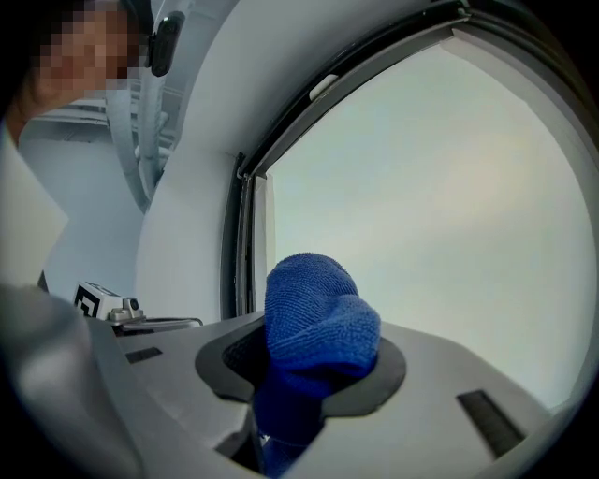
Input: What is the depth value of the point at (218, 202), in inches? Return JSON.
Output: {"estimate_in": 18.6}
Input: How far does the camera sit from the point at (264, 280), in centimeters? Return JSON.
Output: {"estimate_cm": 43.6}
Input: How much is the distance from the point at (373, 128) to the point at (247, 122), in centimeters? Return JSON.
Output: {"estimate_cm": 42.2}
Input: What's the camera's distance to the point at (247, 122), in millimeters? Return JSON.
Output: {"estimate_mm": 399}
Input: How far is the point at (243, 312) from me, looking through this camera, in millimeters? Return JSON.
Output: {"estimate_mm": 367}
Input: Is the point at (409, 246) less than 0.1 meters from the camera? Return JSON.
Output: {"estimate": false}
